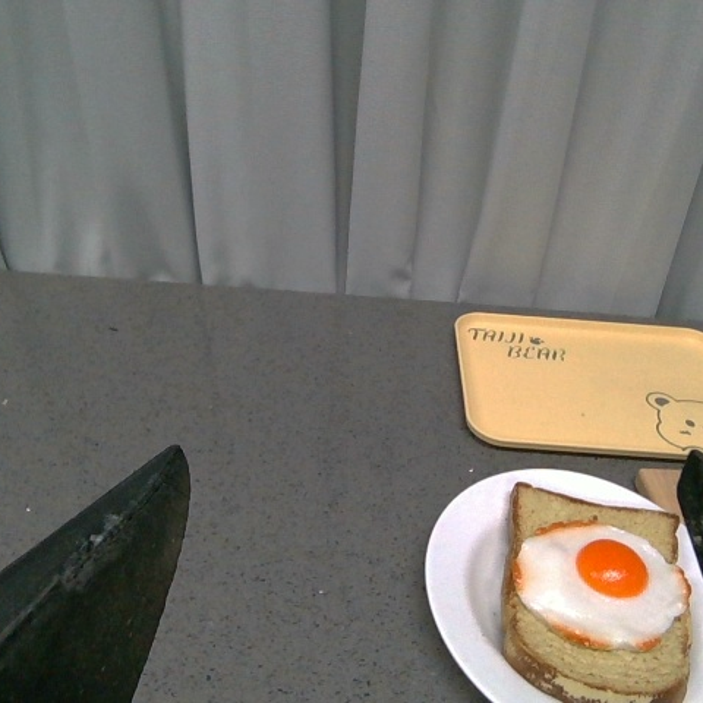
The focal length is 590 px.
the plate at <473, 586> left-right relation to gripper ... Right
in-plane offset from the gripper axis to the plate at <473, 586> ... Right 53 mm; down 249 mm
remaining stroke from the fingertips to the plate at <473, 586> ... 175 mm
